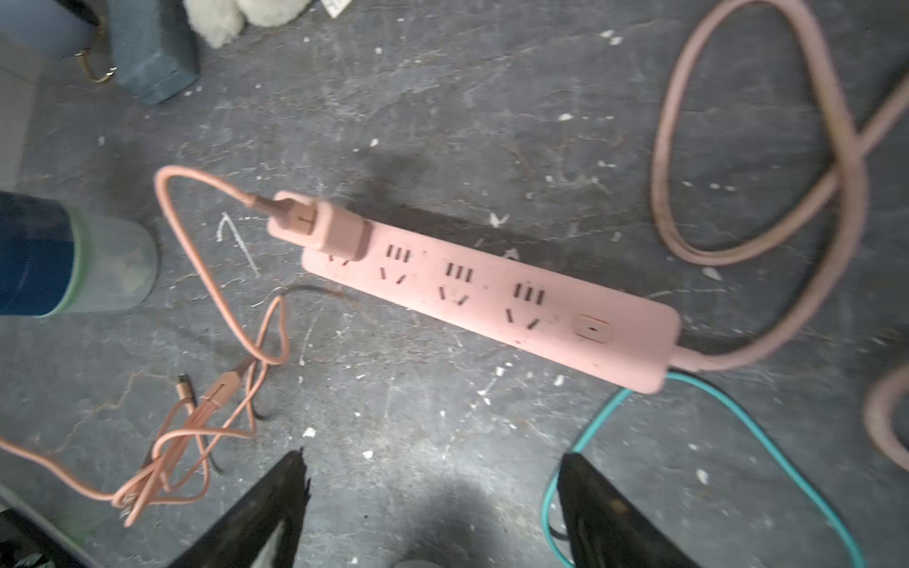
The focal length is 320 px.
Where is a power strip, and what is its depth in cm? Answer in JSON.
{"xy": [607, 332], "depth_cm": 16.7}
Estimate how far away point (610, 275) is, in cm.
19.4
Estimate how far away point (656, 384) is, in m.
0.160
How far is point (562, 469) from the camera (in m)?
0.087
